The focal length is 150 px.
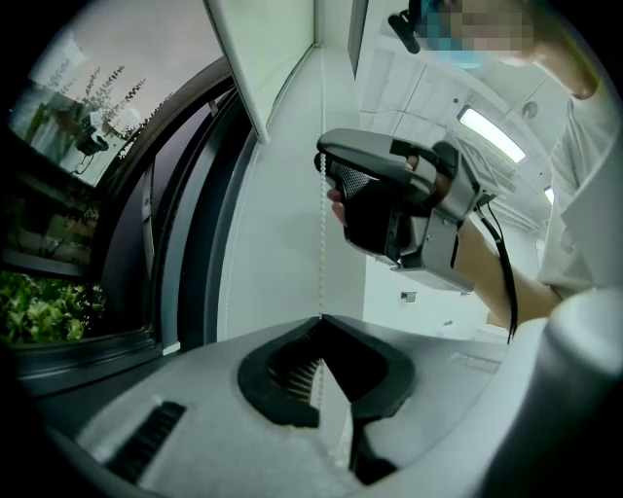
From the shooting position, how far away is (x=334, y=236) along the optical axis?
0.719 ft

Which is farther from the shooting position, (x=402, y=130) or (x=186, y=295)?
(x=402, y=130)

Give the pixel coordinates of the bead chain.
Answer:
(322,243)

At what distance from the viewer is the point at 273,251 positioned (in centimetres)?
22.0

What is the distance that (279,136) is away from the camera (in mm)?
259

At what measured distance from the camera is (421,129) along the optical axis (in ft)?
3.73

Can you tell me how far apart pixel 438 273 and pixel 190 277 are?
286 mm

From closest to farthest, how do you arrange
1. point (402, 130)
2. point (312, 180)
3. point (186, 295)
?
point (186, 295), point (312, 180), point (402, 130)

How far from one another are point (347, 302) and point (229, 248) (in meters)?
0.20

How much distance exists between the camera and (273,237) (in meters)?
0.22

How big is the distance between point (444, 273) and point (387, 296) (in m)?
1.80

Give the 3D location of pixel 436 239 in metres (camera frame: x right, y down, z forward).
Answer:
(0.090, -0.006, 0.090)

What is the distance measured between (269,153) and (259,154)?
0.02 metres

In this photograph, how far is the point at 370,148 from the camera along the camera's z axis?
94mm

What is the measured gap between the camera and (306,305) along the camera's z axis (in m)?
0.21

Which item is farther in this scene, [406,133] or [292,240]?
[406,133]

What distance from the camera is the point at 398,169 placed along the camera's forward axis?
9.4cm

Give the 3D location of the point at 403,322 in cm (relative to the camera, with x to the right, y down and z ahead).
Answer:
(108.1, 90.1, 151.3)
